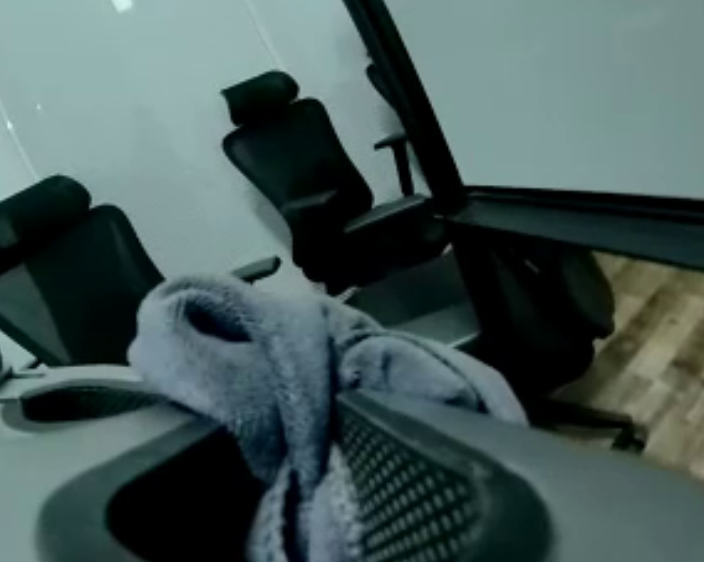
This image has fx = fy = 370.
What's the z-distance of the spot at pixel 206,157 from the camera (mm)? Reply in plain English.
Relative to the camera, the spot at pixel 206,157 sits at a depth of 1055 mm.
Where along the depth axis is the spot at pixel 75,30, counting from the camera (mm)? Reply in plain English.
Looking through the camera, the spot at pixel 75,30 is about 772 mm away.
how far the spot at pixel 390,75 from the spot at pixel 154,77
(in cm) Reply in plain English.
The direct distance between the spot at pixel 390,75 and the spot at pixel 154,77 works out to 102.4 cm.
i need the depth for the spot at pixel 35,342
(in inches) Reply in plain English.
The spot at pixel 35,342 has a depth from the camera of 21.8 in.
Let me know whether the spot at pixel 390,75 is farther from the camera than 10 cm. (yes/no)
Yes
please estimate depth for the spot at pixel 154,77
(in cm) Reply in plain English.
The spot at pixel 154,77 lies at roughly 91.9 cm from the camera.
